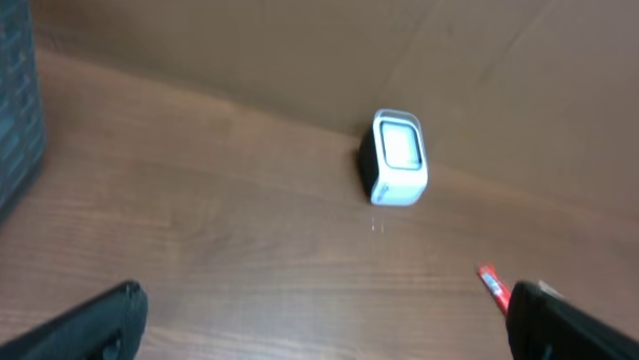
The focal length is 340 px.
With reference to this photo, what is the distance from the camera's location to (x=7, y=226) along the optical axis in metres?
0.35

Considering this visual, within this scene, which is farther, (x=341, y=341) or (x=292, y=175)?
(x=292, y=175)

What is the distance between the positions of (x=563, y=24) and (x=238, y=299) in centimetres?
57.6

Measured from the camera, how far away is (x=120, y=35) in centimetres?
52.8

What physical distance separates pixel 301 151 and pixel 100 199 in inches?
11.31

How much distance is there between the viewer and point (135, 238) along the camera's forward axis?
383 mm

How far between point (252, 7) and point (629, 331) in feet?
2.55

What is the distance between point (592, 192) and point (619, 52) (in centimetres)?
35.6

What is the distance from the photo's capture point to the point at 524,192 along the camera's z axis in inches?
27.71

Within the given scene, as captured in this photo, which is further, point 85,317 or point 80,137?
point 80,137

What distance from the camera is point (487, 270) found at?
527mm

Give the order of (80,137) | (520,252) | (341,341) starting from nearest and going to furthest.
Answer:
(341,341) < (80,137) < (520,252)

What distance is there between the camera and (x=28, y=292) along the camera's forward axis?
31.9cm

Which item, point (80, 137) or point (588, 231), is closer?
point (80, 137)

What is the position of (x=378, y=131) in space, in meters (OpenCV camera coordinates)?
(0.092, -0.076, 0.528)

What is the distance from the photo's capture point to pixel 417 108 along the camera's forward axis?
59.9 cm

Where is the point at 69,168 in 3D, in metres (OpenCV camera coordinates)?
(-0.301, -0.013, 0.411)

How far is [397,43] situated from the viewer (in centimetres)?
51.5

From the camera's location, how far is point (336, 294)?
420 millimetres

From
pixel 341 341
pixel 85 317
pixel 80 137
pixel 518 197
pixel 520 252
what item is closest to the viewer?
pixel 85 317

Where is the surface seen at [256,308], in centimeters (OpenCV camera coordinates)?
(-6.9, 14.3, 37.8)

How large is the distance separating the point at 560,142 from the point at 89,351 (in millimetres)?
775

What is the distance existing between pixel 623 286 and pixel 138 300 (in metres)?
0.82
